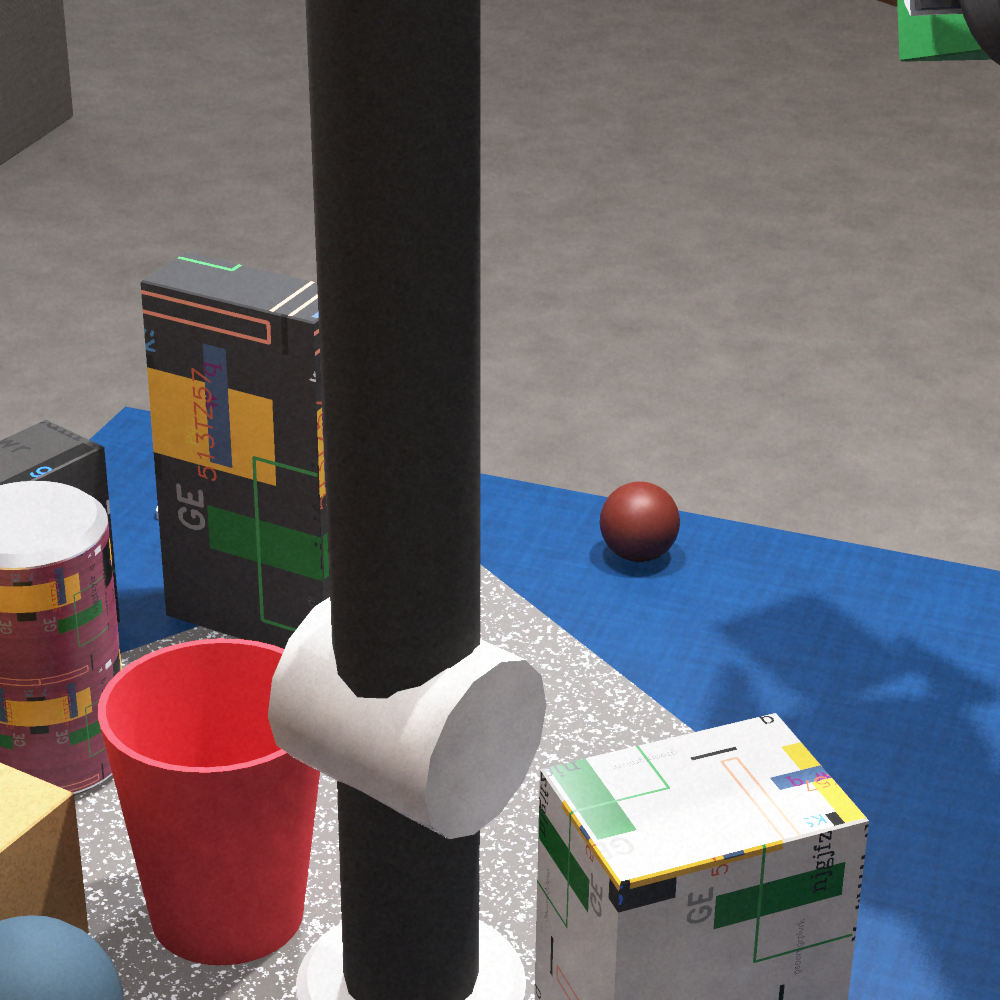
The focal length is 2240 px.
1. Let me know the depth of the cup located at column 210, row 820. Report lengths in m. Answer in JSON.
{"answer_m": 0.811}
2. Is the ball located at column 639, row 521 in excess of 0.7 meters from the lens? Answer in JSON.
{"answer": true}
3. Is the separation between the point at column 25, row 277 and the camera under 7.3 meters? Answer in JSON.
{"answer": true}
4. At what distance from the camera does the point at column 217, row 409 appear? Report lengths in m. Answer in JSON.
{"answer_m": 0.993}
